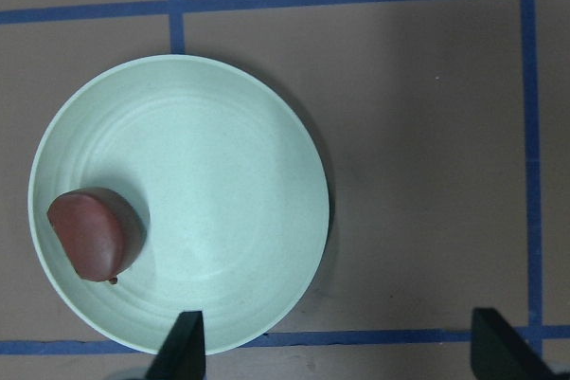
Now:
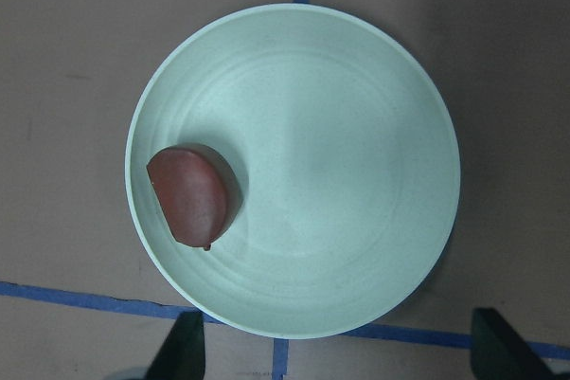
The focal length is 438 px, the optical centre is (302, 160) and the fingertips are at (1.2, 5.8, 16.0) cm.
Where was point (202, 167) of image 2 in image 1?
[96, 207]
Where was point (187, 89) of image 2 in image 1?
[83, 139]
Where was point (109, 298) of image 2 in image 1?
[33, 342]
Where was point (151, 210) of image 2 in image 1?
[59, 254]
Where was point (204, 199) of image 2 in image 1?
[101, 236]
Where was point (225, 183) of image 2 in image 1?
[121, 219]
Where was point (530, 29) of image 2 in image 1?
[377, 56]
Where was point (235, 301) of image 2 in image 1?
[148, 329]
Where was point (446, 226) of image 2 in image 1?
[322, 235]
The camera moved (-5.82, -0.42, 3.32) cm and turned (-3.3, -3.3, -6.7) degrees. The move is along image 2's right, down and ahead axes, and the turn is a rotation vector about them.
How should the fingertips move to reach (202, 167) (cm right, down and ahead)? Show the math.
In image 1: (96, 207)
Lens distortion: small
With the camera's turn undone = (96, 207) rotated by (3.3, 3.3, 6.7) degrees = (124, 159)
Parallax in x = 124 − 202 = -78 px
Pixels from centre = 124 − 302 = -178 px
Depth = (focal length × move right − pixels from centre × move ahead) ÷ parallax = (438 × (-5.82) − (-178) × 3.32) ÷ (-78) = (-2549.16 − (-590.96)) ÷ (-78) = -1958.2 ÷ (-78) = 25.1 cm
Right of the camera = (x − centre x) × depth ÷ focal length = (202 − 302) × 25.1 ÷ 438 = -5.7 cm
Down from the camera = (y − centre y) × depth ÷ focal length = (167 − 160) × 25.1 ÷ 438 = 0.4 cm
Offset = (right, down, depth) − fingertips = (-5.7, 0.4, 25.1) − (1.2, 5.8, 16.0) = (-6.9, -5.4, 9.1) cm
Between the fingers? no
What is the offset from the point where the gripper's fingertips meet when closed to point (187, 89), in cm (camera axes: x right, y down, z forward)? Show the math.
In image 1: (83, 139)
Lens distortion: small
With the camera's turn undone = (83, 139) rotated by (3.3, 3.3, 6.7) degrees = (118, 91)
Parallax in x = 118 − 187 = -69 px
Pixels from centre = 118 − 302 = -184 px
Depth = (focal length × move right − pixels from centre × move ahead) ÷ parallax = (438 × (-5.82) − (-184) × 3.32) ÷ (-69) = (-2549.16 − (-610.88)) ÷ (-69) = -1938.28 ÷ (-69) = 28.1 cm
Right of the camera = (x − centre x) × depth ÷ focal length = (187 − 302) × 28.1 ÷ 438 = -7.4 cm
Down from the camera = (y − centre y) × depth ÷ focal length = (89 − 160) × 28.1 ÷ 438 = -4.6 cm
Offset = (right, down, depth) − fingertips = (-7.4, -4.6, 28.1) − (1.2, 5.8, 16.0) = (-8.6, -10.4, 12.1) cm
Between the fingers? no
